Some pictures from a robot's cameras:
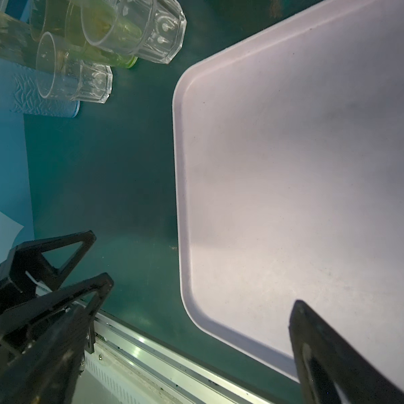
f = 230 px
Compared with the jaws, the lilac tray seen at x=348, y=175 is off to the right.
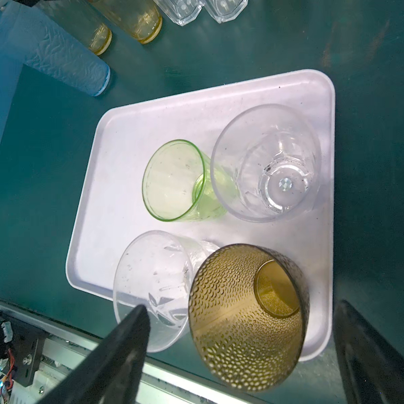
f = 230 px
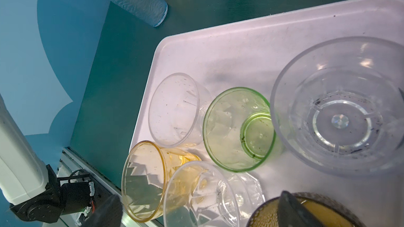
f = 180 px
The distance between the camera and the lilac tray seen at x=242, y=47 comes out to 10.7 inches.
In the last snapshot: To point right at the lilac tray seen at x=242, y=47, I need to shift 3.0 inches to the right and 1.4 inches up.
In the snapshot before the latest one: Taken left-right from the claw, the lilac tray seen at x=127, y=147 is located 6.8 inches to the left.
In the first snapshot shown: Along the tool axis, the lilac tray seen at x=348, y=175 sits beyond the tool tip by 3.5 inches.
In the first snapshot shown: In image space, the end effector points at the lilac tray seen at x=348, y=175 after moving up.
